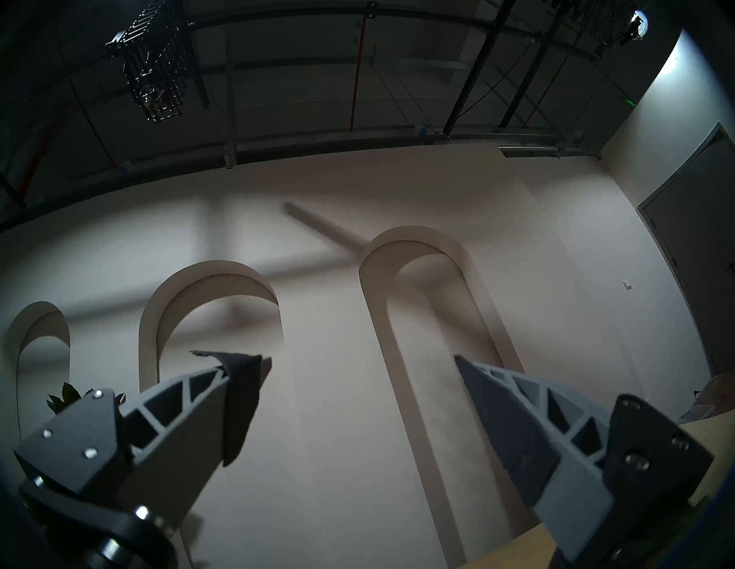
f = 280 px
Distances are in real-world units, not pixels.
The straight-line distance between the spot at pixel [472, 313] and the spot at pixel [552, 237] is 0.94 meters.
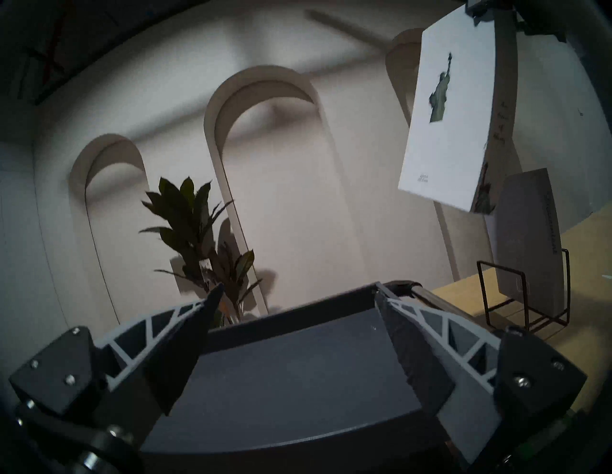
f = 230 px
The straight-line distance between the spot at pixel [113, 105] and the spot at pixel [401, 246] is 2.33 meters.
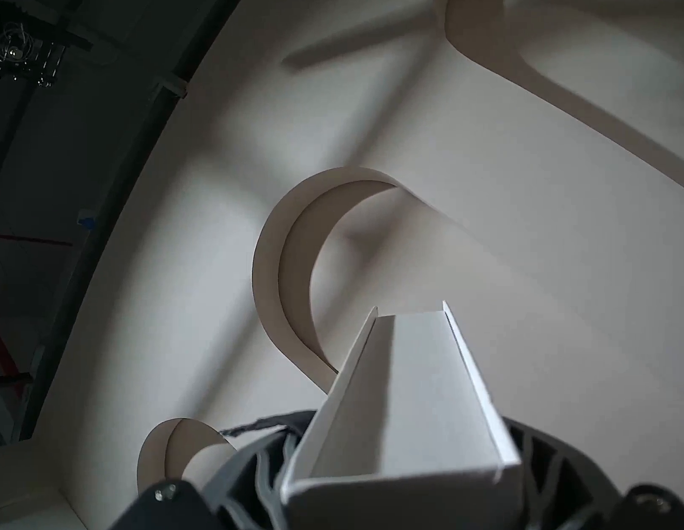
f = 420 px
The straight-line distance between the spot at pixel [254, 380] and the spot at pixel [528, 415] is 1.09 meters.
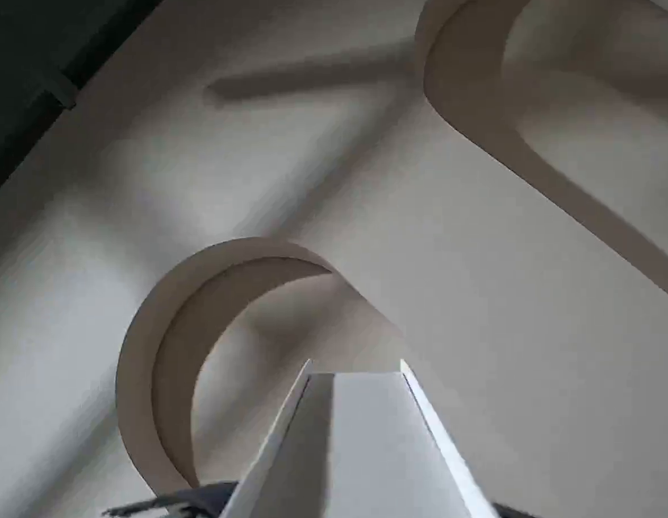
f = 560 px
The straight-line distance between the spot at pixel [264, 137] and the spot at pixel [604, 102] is 1.01 meters.
